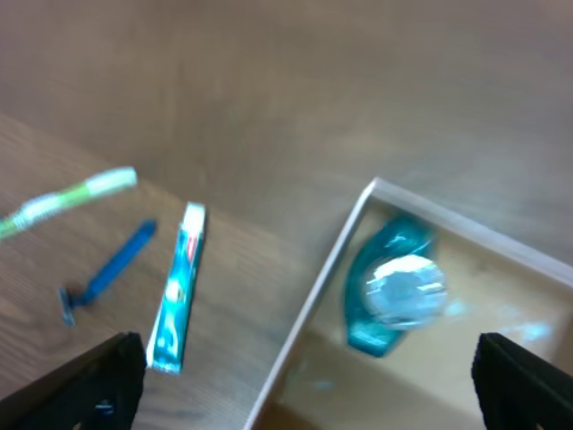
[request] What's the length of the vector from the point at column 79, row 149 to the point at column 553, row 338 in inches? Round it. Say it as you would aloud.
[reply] eighteen inches
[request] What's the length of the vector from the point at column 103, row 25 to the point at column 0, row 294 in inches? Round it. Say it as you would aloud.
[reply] eleven inches
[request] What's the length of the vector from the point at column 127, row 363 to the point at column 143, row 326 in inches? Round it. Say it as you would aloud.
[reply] eleven inches
